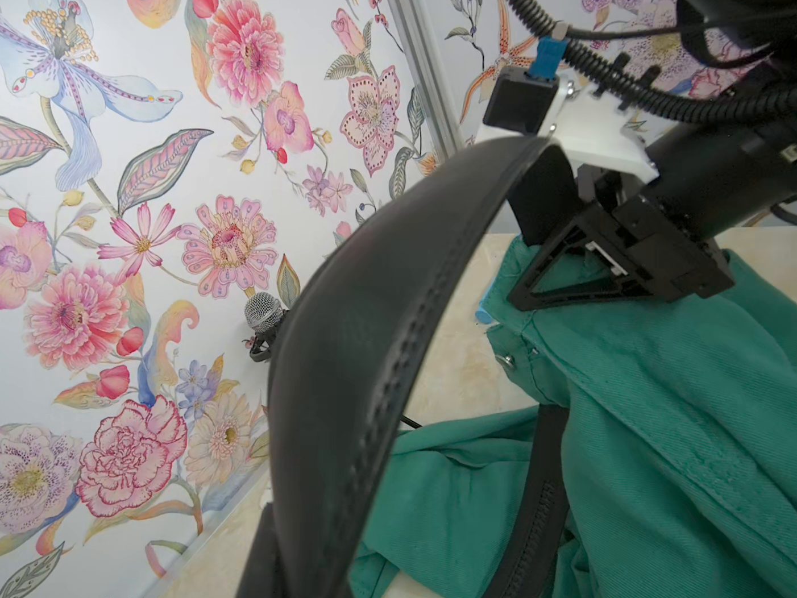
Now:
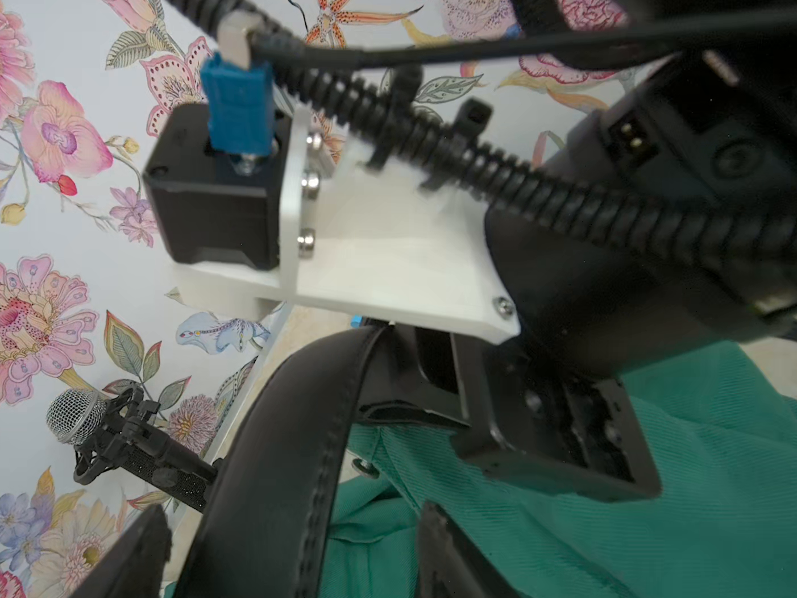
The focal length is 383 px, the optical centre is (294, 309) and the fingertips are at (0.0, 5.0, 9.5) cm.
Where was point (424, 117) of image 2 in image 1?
[627, 75]
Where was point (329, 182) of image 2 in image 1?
[578, 102]
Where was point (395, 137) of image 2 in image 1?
[610, 82]
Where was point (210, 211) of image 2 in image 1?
[523, 94]
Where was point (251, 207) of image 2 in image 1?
[543, 93]
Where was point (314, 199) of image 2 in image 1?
[571, 107]
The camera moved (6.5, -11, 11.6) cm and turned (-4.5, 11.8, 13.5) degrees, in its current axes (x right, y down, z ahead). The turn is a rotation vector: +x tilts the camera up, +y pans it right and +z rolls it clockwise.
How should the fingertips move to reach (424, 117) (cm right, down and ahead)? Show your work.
Same point in image 1: (627, 75)
Lens distortion: small, but non-square pixels can throw off triangulation
Depth by eye: about 7.7 cm
Right of the camera: about 2.6 cm
Down from the camera: about -3.6 cm
Offset = (right, down, depth) - fingertips = (2.6, -3.6, 7.7) - (0.0, 5.0, 9.5) = (2.6, -8.6, -1.8) cm
Would the fingertips close on that exact spot? no
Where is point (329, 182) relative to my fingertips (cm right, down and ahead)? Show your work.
Same point in image 1: (578, 102)
Lens distortion: small, but non-square pixels can throw off triangulation
Depth by eye: about 9.2 cm
Right of the camera: about 0.9 cm
Down from the camera: about -2.9 cm
Offset = (right, down, depth) - fingertips = (0.9, -2.9, 9.2) - (0.0, 5.0, 9.5) = (0.9, -7.9, -0.3) cm
Would the fingertips close on that exact spot? no
